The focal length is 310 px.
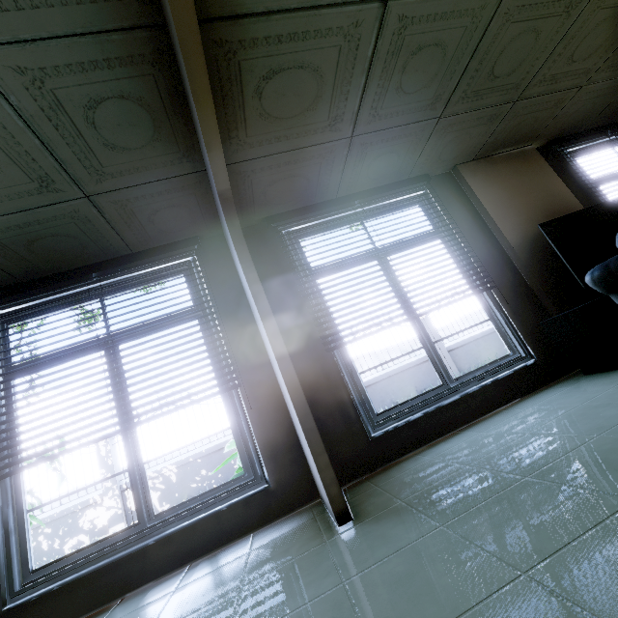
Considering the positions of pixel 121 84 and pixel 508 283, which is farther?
pixel 508 283

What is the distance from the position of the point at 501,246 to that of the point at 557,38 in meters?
1.95

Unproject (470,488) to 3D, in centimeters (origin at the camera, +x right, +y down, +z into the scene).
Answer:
(87, 96, 166)

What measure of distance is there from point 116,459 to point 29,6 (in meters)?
9.31

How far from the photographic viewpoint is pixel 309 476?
2.68 meters

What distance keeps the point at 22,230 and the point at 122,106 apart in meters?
1.37

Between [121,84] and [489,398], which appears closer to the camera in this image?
[121,84]

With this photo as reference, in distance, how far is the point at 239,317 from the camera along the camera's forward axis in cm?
312

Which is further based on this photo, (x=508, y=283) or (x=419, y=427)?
(x=508, y=283)

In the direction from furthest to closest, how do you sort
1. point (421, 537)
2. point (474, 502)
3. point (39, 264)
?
point (39, 264), point (474, 502), point (421, 537)

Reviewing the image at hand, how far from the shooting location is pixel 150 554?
93.7 inches

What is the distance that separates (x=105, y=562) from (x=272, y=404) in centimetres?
166

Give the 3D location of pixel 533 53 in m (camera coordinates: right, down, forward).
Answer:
(2.07, -2.35, 2.85)

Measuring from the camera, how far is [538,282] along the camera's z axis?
3.51 m

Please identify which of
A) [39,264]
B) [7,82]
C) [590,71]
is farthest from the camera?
[590,71]

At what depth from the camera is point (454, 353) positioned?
9.95 m

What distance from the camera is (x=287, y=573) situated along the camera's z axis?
159 cm

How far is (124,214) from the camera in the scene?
269 cm

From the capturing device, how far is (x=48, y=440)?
2.54m

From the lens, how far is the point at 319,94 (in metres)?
2.38

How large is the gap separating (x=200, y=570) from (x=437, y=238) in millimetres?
3843

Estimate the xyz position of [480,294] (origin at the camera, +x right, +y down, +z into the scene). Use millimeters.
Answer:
(1958, -160, 3529)

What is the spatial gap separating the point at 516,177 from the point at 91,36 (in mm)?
4582
